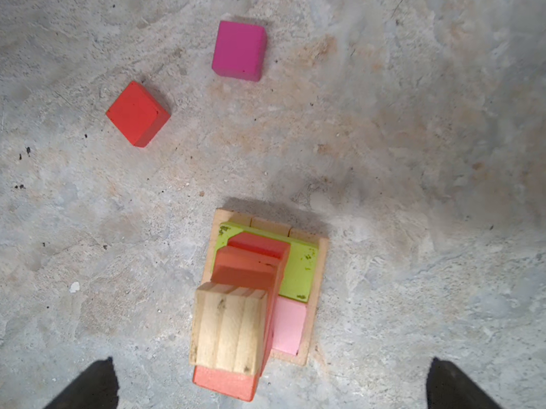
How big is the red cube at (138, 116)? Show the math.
Real size ≈ 3.4 cm
Edge pixels: (118, 96), (155, 133)
Size in the image = sqrt((155 - 118)^2 + (133 - 96)^2) = 52 px
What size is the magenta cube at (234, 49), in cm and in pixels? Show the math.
Real size ≈ 3.2 cm
Edge pixels: (215, 47), (263, 54)
Size in the image = sqrt((263 - 215)^2 + (54 - 47)^2) = 49 px
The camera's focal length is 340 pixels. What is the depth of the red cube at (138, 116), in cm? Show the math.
Depth = focal length * real size / size in the image = 340 * 3.4 / 52 = 22.2 cm
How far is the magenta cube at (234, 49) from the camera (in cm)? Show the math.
Depth = focal length * real size / size in the image = 340 * 3.2 / 49 = 22.2 cm
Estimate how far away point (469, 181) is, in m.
0.212
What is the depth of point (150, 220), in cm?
24.8
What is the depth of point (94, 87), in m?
0.257
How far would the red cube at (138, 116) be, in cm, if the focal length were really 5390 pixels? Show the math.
Depth = focal length * real size / size in the image = 5390 * 3.4 / 52 = 352.4 cm
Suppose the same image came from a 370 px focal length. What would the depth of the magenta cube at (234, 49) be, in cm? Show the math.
Depth = focal length * real size / size in the image = 370 * 3.2 / 49 = 24.2 cm
